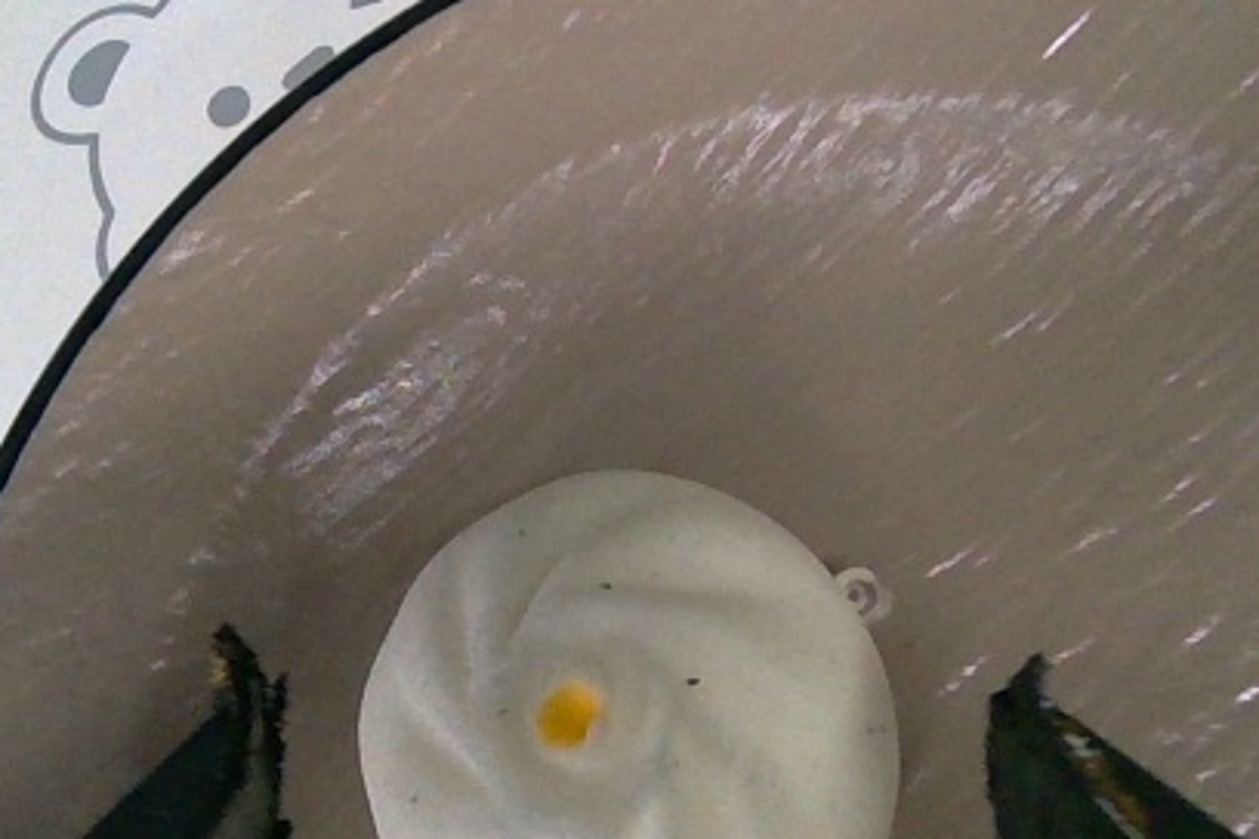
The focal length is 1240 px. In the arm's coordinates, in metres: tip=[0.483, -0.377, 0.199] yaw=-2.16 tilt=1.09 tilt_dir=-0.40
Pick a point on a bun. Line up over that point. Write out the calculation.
Bun: at (631, 751)
Spot straight below the gripper: (666, 792)
Gap right in the image ≈ -0.003 m
Gap up in the image ≈ 0.004 m
Image right, in the arm's axes = (cos(yaw), sin(yaw)) = (cos(-2.16), sin(-2.16)) = (-0.556, -0.831)
Image up, in the arm's axes = (-sin(yaw), cos(yaw)) = (0.831, -0.556)
Move = gap right × image right + gap up × image up = -0.003 × (-0.556, -0.831) + 0.004 × (0.831, -0.556) = (0.005, 0.000) m
Target = tip + move = (0.483, -0.377) + (0.005, 0.000) = (0.488, -0.377) m
Distance to move = √(0.005² + 0.000²) = 0.005 m
Lined up before moving (within 0.02 m)? 0.005 < 0.02, so yes
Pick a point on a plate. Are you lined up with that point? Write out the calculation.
Plate: at (1069, 269)
Spot straight below the gripper: (666, 792)
Gap right in the image ≈ 0.050 m
Gap up in the image ≈ 0.062 m
Image right, in the arm's axes = (cos(yaw), sin(yaw)) = (cos(-2.16), sin(-2.16)) = (-0.556, -0.831)
Image up, in the arm's axes = (-sin(yaw), cos(yaw)) = (0.831, -0.556)
Move = gap right × image right + gap up × image up = 0.050 × (-0.556, -0.831) + 0.062 × (0.831, -0.556) = (0.024, -0.076) m
Target = tip + move = (0.483, -0.377) + (0.024, -0.076) = (0.507, -0.453) m
Distance to move = √(0.024² + (-0.076)²) = 0.080 m
Lined up (within 0.02 m)? 0.080 ≥ 0.02, so no
